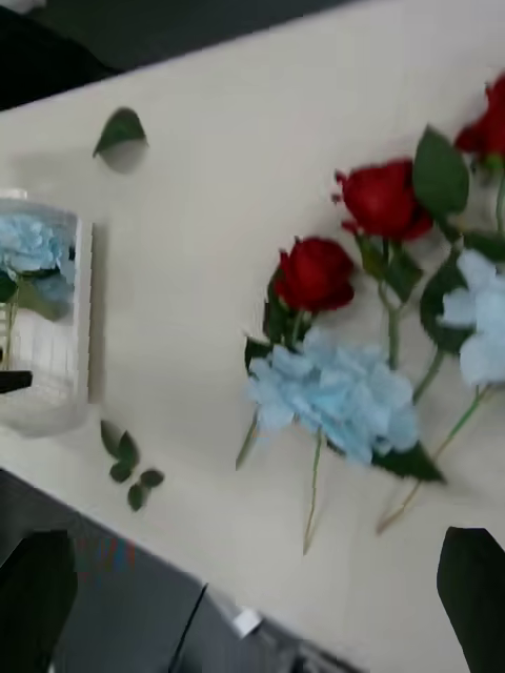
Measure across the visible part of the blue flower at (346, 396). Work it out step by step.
True size ≈ 15.8 cm
Edges: (250, 366), (415, 419)
Apparent size = √((415 − 250)² + (419 − 366)²) = 173 px
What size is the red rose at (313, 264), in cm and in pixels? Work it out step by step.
True size ≈ 7.2 cm
Edges: (313, 238), (313, 311)
Apparent size = 311 − 238 = 73 px
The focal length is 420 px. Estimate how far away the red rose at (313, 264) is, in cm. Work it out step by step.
Depth = focal length × true size ÷ apparent size = 420 × 7.2 ÷ 73 = 41.4 cm
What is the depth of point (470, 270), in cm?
33.3
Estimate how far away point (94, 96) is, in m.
0.623
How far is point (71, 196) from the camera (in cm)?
67.5
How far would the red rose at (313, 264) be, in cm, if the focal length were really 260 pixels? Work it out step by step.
Depth = focal length × true size ÷ apparent size = 260 × 7.2 ÷ 73 = 25.6 cm
